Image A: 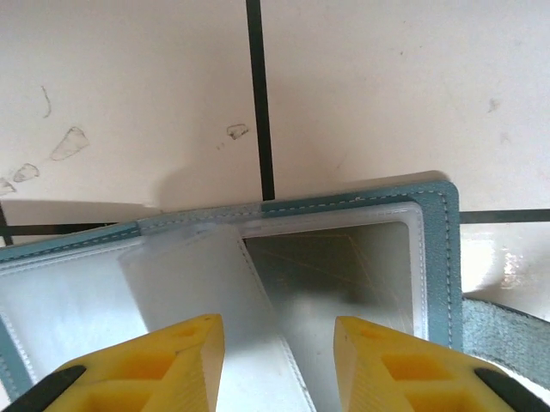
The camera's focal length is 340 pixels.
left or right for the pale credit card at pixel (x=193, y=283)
left
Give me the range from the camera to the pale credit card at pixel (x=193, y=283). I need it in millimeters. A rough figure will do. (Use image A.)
110
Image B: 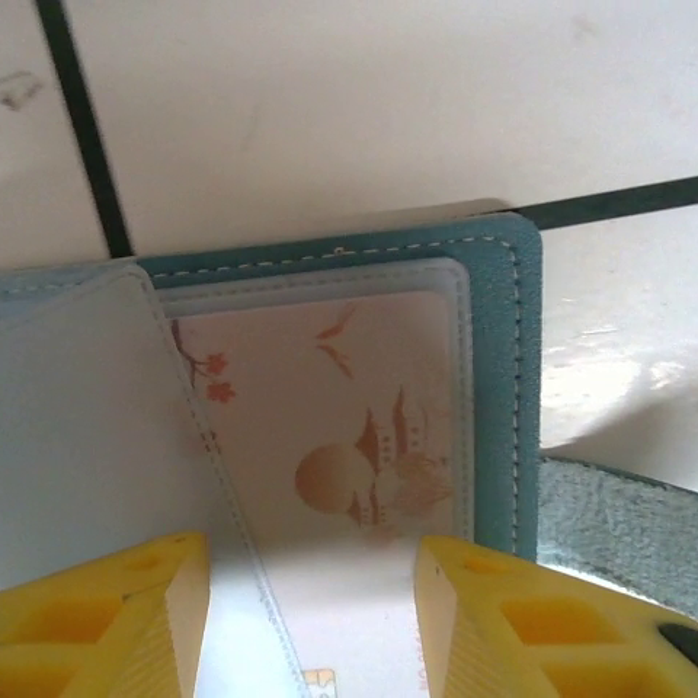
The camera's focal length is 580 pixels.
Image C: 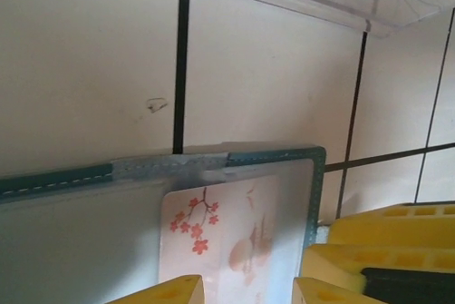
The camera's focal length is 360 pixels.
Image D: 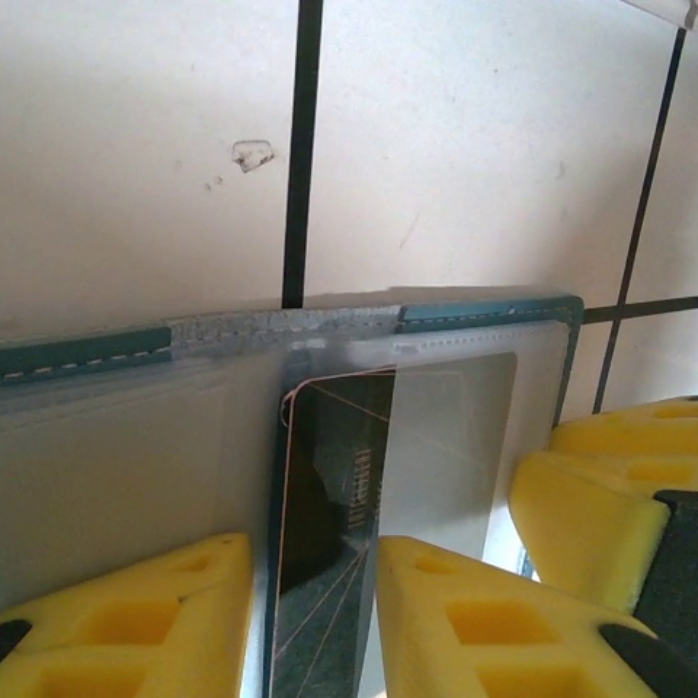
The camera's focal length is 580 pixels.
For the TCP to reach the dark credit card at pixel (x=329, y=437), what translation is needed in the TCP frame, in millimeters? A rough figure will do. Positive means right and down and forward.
(3, -17, 10)
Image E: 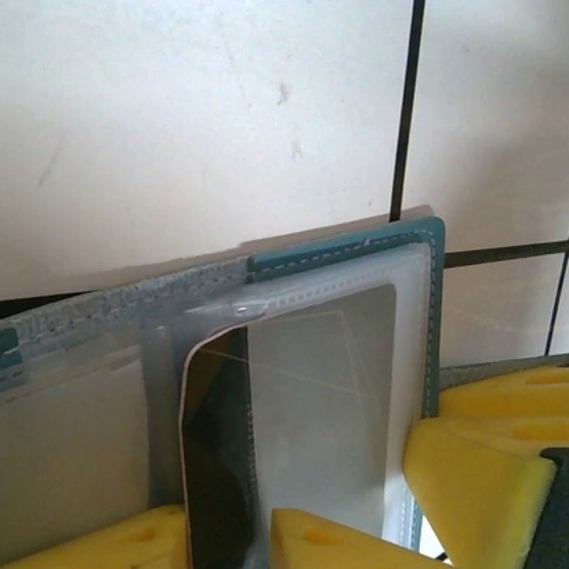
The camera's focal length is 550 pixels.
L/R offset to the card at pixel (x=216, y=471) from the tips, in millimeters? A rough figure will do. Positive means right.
-3
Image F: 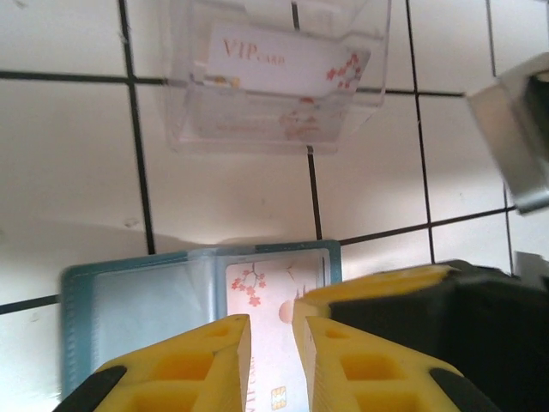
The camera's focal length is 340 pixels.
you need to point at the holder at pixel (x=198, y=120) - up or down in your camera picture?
up
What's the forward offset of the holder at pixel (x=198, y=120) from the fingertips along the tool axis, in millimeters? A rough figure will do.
112
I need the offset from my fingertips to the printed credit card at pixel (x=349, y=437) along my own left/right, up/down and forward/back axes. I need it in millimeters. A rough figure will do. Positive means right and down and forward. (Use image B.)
(6, -20, 7)
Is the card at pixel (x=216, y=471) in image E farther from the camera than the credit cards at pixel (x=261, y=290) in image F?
no
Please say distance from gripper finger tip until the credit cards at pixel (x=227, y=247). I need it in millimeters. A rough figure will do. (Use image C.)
46
